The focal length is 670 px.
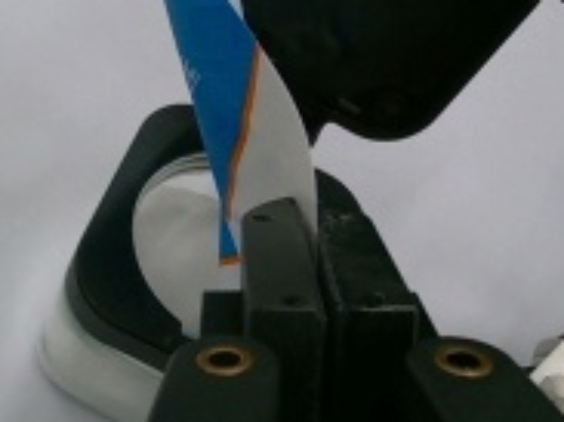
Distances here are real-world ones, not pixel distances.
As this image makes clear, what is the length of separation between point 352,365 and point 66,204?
0.632ft

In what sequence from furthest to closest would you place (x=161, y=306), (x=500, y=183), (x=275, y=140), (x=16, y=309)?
1. (x=500, y=183)
2. (x=16, y=309)
3. (x=161, y=306)
4. (x=275, y=140)

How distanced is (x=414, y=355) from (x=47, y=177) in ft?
0.68

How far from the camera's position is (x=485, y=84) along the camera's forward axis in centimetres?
39.8

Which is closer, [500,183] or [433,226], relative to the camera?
[433,226]

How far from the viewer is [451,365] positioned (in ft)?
0.25

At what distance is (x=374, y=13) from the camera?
17.6 cm

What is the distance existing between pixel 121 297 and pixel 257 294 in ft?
0.27

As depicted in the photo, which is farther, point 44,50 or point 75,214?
point 44,50

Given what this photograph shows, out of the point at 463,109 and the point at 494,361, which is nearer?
the point at 494,361

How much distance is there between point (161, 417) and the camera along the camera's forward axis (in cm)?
6.3

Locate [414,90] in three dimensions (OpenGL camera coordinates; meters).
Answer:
(0.036, 0.033, -0.188)

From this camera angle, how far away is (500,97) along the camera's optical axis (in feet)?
1.31

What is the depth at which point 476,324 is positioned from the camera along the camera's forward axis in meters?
0.31

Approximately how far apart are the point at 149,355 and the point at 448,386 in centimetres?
10.6

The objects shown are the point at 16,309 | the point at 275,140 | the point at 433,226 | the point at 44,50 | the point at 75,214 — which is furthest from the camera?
the point at 433,226

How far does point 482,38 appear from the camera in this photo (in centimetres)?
17.6

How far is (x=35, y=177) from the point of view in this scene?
251 millimetres

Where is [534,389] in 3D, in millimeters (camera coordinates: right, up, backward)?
(26, -18, -69)

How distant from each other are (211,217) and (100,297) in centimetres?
4.2

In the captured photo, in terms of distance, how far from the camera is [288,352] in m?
0.08

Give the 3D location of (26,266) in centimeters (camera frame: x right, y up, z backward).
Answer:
(-9.2, -2.0, -23.3)
